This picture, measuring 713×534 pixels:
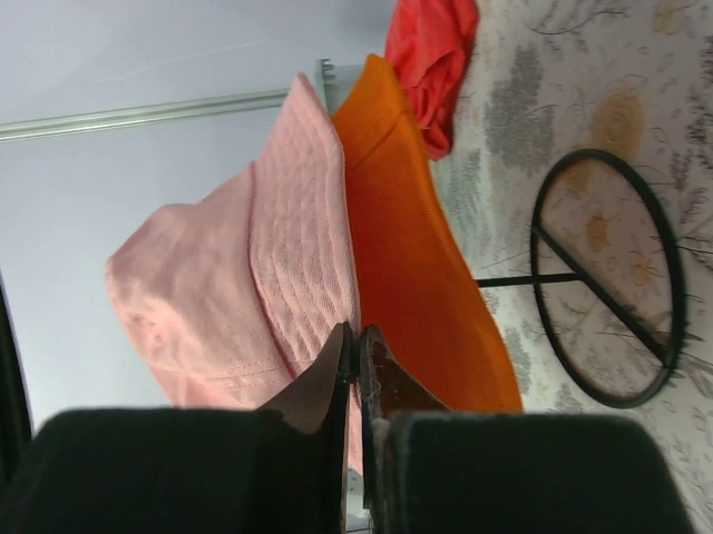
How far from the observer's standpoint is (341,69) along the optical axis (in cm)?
58.8

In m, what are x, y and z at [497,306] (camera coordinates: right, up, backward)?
(0.131, -0.033, -0.417)

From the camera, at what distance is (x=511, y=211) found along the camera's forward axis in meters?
0.353

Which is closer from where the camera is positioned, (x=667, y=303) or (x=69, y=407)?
(x=667, y=303)

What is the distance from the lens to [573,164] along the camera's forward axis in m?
0.252

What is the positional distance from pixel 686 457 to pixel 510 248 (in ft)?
0.667

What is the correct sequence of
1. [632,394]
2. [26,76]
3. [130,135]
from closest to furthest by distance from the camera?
[632,394] < [26,76] < [130,135]

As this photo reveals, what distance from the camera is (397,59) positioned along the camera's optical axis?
0.491 meters

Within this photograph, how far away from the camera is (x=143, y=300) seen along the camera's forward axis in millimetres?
190

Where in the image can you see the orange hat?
(412, 278)

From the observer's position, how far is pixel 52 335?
39.79 inches

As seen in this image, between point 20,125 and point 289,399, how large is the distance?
3.847 feet

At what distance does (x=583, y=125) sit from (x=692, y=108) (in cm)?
7.5

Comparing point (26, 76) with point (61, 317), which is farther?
point (61, 317)

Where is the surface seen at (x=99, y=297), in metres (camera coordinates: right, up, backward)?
(-0.603, -0.059, -1.001)

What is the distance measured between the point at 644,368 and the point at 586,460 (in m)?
0.221

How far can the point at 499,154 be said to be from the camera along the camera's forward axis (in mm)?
361

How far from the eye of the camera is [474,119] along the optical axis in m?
0.415
